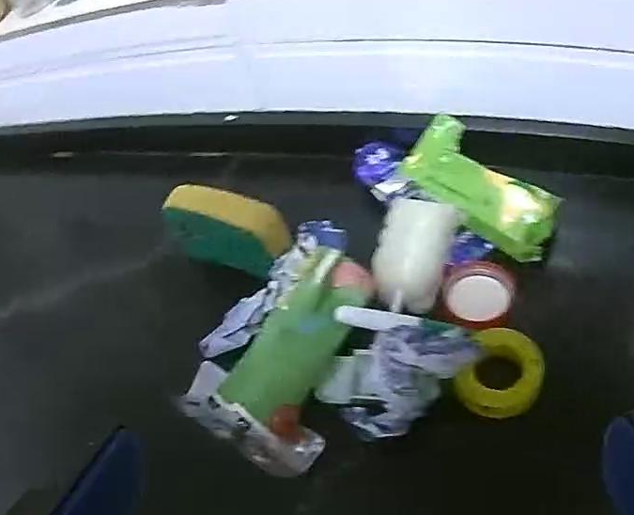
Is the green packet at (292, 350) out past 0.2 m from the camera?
Yes
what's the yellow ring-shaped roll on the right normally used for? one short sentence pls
It looks like a roll of tape, which is used for sticking or sealing things.
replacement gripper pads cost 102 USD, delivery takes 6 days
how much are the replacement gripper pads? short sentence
The replacement gripper pads cost 102 USD.
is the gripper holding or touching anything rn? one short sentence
No, the gripper isn't holding or touching anything.
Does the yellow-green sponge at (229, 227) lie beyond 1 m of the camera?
No
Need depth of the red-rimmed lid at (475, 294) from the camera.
0.389 m
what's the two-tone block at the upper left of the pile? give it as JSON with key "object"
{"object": "sponge"}
